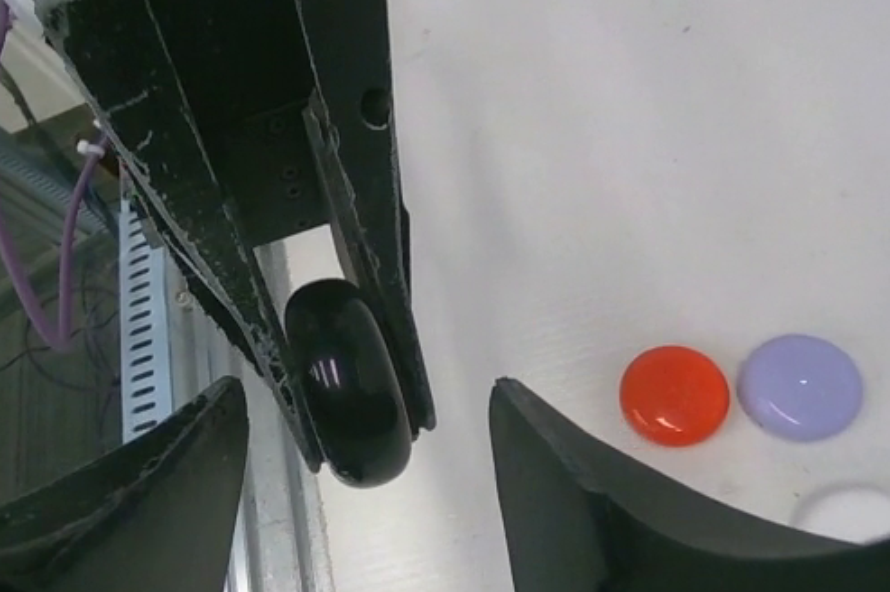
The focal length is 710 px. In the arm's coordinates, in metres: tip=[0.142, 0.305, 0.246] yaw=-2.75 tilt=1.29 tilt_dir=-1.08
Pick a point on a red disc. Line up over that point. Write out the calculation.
Red disc: pixel (672, 394)
Spot straight below the gripper: (369, 391)
Error right in the image ≈ 0.078 m
Error up in the image ≈ 0.048 m
Image right, in the arm's axes = (cos(yaw), sin(yaw)) = (cos(-2.75), sin(-2.75)) = (-0.924, -0.382)
Image up, in the arm's axes = (-sin(yaw), cos(yaw)) = (0.382, -0.924)
Move = error right × image right + error up × image up = 0.078 × (-0.924, -0.382) + 0.048 × (0.382, -0.924) = (-0.054, -0.074) m
Goal = tip + move = (0.142, 0.305) + (-0.054, -0.074) = (0.088, 0.231) m
Length of the move = √((-0.054)² + (-0.074)²) = 0.092 m
Lined up to begin with (within 0.02 m)? 0.092 ≥ 0.02, so no
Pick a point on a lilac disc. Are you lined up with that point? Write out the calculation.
Lilac disc: pixel (800, 385)
Spot straight below the gripper: (369, 391)
Error right in the image ≈ 0.133 m
Error up in the image ≈ 0.047 m
Image right, in the arm's axes = (cos(yaw), sin(yaw)) = (cos(-2.75), sin(-2.75)) = (-0.924, -0.382)
Image up, in the arm's axes = (-sin(yaw), cos(yaw)) = (0.382, -0.924)
Move = error right × image right + error up × image up = 0.133 × (-0.924, -0.382) + 0.047 × (0.382, -0.924) = (-0.105, -0.094) m
Goal = tip + move = (0.142, 0.305) + (-0.105, -0.094) = (0.037, 0.211) m
Length of the move = √((-0.105)² + (-0.094)²) = 0.141 m
Lined up (within 0.02 m)? 0.141 ≥ 0.02, so no
